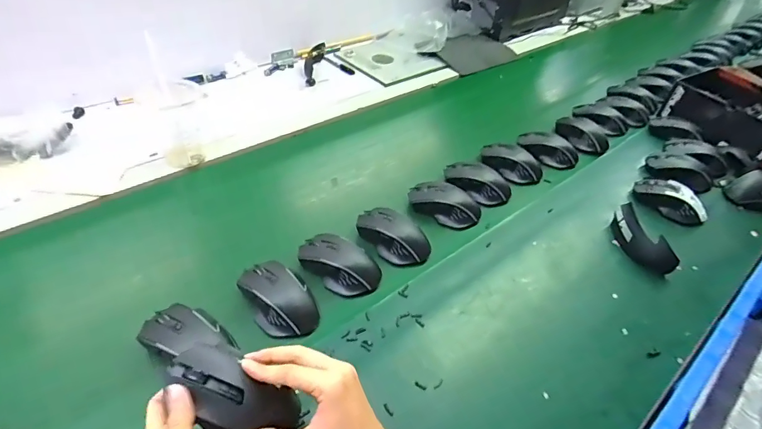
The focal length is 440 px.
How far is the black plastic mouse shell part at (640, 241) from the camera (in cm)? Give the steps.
Edge pixels: (614, 212), (671, 272)
Actual size ≈ 12.8 cm
Size in the image = √((671 - 614)² + (272 - 212)²) = 83 px
Depth = focal length · actual size / size in the image = 440 · 12.8 / 83 = 67.9 cm
